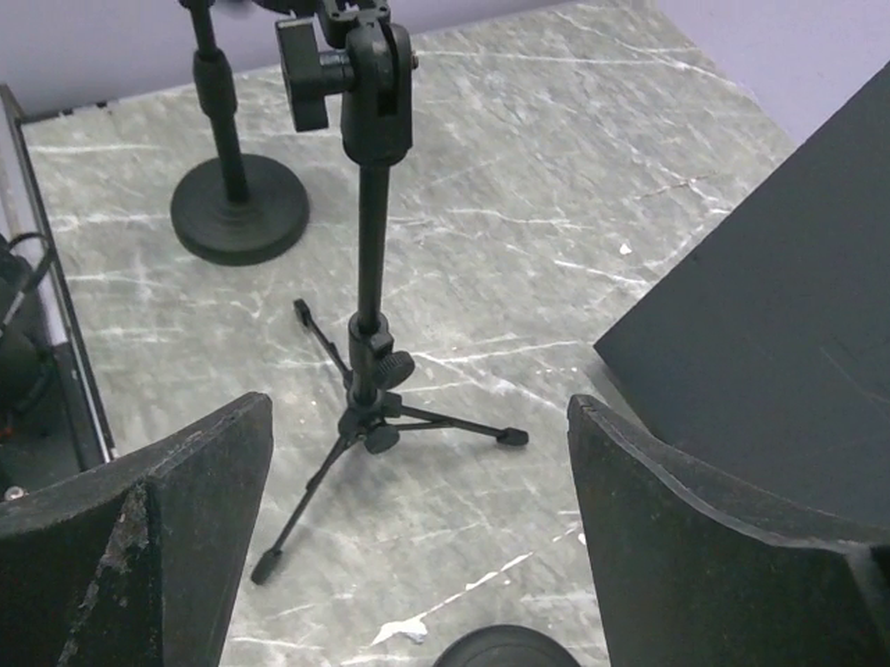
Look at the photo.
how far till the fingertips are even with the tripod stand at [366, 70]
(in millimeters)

77

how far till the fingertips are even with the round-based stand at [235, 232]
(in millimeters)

281

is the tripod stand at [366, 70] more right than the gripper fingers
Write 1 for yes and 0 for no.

0

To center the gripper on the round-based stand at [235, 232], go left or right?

left

